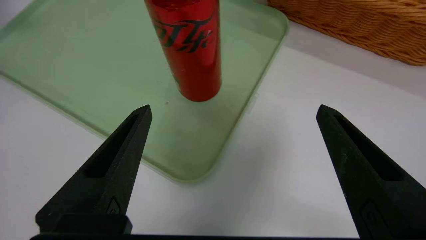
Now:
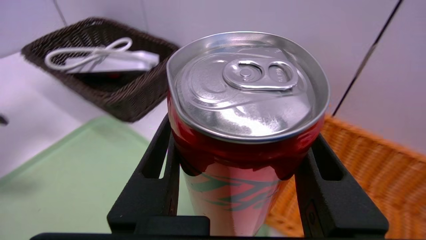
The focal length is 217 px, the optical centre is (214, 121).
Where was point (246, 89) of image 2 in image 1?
out of view
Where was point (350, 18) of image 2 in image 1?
out of view
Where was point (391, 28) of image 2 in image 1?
out of view
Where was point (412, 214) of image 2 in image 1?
out of view
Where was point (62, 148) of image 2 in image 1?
out of view
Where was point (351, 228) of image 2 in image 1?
on the gripper
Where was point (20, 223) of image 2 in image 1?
[50, 50]
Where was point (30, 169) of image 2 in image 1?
[36, 10]
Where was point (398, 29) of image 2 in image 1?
out of view
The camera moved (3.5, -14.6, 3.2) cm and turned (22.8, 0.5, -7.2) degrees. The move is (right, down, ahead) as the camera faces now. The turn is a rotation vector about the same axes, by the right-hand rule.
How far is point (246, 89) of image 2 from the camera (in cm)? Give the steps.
Match in image 1: out of view, so can't triangulate
Estimated depth ≈ 8.9 cm
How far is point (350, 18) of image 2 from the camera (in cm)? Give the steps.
Match in image 1: out of view, so can't triangulate
Estimated depth ≈ 24.8 cm
